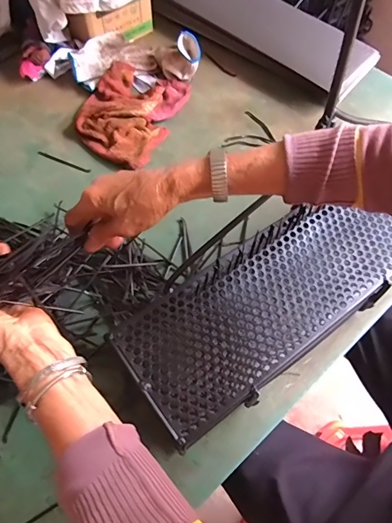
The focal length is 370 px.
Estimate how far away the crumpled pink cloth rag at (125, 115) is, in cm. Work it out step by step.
Opposite edges: (164, 79), (114, 163)
Real span: about 18.4 cm
Span in pixels = sqrt((164 - 114)^2 + (163 - 79)^2) = 98 px
Depth = focal length * real span / span in pixels = 370 * 18.4 / 98 = 69.5 cm
